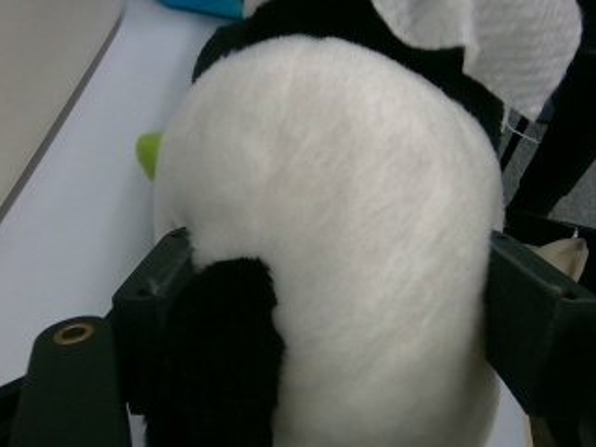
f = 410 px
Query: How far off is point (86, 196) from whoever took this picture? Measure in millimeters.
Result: 230 millimeters
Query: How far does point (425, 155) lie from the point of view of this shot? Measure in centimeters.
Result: 7.7 centimeters
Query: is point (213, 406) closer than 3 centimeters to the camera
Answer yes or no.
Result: no
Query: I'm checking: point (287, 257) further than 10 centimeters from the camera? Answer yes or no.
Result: no
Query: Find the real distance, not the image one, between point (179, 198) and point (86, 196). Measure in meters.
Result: 0.170 meters
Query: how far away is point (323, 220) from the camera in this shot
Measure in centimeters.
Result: 7.4 centimeters
